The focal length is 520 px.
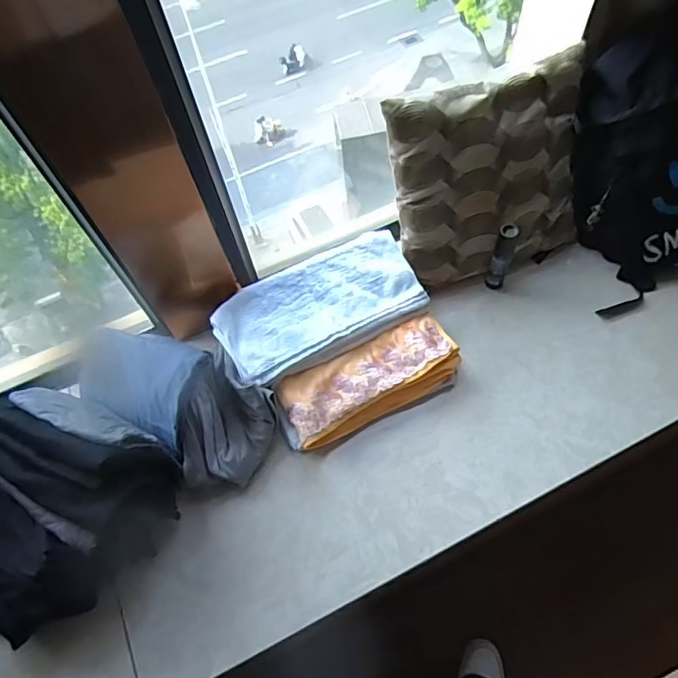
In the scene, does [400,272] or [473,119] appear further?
[400,272]

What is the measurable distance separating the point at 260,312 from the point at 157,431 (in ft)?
0.93

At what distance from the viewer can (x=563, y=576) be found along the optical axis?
1.13m

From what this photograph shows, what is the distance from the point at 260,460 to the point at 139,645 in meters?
0.34

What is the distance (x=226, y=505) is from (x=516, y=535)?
67.2 centimetres

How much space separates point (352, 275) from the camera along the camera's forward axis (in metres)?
1.02

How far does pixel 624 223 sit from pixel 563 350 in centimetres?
28.4

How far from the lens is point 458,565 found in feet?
3.94

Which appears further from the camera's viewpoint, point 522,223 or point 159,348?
point 522,223

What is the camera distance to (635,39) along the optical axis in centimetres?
91.2

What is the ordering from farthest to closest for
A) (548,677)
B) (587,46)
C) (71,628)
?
1. (548,677)
2. (587,46)
3. (71,628)

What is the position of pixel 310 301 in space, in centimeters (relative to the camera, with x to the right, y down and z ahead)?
(-5.6, -7.3, 100.3)

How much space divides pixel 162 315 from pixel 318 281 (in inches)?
13.06

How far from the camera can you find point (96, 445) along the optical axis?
75.2cm

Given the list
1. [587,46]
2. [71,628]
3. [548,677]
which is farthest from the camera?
[548,677]

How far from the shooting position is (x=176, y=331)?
43.30 inches

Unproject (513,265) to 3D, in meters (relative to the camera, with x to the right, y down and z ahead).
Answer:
(0.375, -0.157, 1.111)

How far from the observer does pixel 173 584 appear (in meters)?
0.87

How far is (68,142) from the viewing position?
2.272 ft

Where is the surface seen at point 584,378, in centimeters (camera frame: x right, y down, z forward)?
(46.9, 7.6, 99.1)

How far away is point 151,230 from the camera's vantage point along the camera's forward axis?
1.02 m

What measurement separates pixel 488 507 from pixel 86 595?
0.68m

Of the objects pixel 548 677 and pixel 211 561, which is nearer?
pixel 211 561
